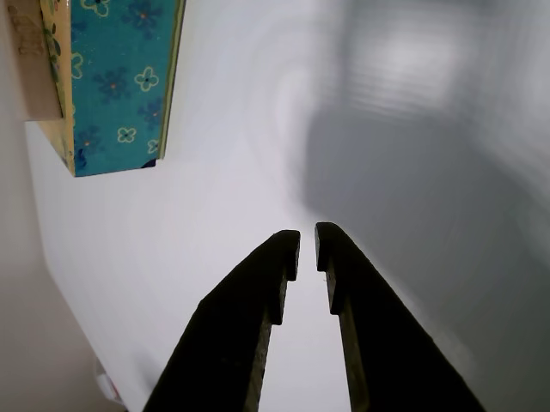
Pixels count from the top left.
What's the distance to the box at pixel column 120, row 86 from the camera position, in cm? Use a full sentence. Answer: From the lens, the box at pixel column 120, row 86 is about 19 centimetres away.
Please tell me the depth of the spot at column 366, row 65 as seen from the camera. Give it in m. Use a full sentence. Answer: The estimated depth of the spot at column 366, row 65 from the camera is 0.14 metres.
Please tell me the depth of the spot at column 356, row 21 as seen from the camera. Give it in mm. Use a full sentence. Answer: The spot at column 356, row 21 sits 141 millimetres from the camera.
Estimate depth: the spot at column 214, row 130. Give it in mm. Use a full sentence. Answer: The distance from the camera to the spot at column 214, row 130 is 208 millimetres.
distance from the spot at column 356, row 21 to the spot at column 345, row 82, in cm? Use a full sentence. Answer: The distance of the spot at column 356, row 21 from the spot at column 345, row 82 is about 2 centimetres.
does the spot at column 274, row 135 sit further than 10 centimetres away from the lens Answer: Yes
